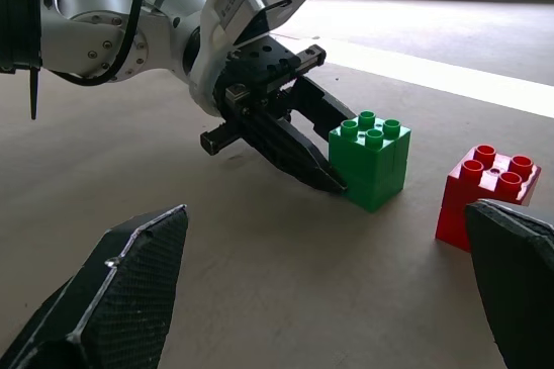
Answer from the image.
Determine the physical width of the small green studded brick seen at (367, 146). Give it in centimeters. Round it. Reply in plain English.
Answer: Width-wise, the small green studded brick seen at (367, 146) comes in at 4 centimeters.
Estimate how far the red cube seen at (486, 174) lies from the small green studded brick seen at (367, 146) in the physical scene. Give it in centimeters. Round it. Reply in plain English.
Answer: The direct distance between the small green studded brick seen at (367, 146) and the red cube seen at (486, 174) works out to 6 centimeters.
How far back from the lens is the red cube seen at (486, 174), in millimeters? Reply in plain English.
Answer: The red cube seen at (486, 174) sits 181 millimeters from the camera.
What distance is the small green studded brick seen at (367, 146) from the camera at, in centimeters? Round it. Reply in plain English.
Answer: The small green studded brick seen at (367, 146) sits 20 centimeters from the camera.
